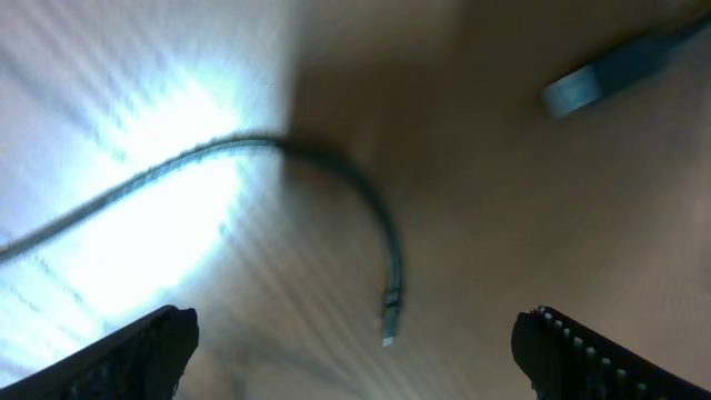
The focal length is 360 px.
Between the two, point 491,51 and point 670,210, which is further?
point 670,210

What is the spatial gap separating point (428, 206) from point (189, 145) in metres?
0.095

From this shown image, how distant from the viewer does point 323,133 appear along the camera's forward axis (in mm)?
133

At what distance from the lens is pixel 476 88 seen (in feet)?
0.429

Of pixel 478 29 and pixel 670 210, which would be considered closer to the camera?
pixel 478 29

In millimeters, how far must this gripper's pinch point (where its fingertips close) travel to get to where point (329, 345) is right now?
91

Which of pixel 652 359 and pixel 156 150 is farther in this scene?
pixel 652 359

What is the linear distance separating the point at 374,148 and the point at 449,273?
70 millimetres

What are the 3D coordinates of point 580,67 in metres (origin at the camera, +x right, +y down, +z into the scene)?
(0.081, -0.049, 0.130)

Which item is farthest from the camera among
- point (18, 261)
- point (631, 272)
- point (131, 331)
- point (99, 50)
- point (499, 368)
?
point (499, 368)

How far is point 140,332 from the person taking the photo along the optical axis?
79 millimetres

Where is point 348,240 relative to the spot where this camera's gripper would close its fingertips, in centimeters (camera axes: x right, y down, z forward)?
(-0.3, -1.7, 5.8)

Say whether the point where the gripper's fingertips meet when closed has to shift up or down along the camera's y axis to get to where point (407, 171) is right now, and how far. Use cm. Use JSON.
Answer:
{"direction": "up", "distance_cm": 4.5}

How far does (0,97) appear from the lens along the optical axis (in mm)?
119

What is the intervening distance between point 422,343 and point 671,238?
5.06 inches

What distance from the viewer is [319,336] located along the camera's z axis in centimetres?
17.5

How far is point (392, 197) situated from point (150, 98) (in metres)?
0.094

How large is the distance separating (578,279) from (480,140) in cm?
9.3

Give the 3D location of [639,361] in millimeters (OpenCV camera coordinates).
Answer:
(52, 30, 66)

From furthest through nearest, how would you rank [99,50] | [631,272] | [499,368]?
1. [499,368]
2. [631,272]
3. [99,50]

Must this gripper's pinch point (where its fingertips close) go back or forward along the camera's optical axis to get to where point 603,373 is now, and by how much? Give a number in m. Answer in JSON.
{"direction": "back", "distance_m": 0.025}

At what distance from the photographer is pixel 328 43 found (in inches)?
4.74

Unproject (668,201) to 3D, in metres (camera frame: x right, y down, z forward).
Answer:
(0.139, 0.000, 0.160)

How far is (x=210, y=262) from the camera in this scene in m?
0.152

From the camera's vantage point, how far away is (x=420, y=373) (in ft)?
0.631

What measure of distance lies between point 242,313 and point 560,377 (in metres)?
0.129

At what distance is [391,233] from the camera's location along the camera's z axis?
0.153 m
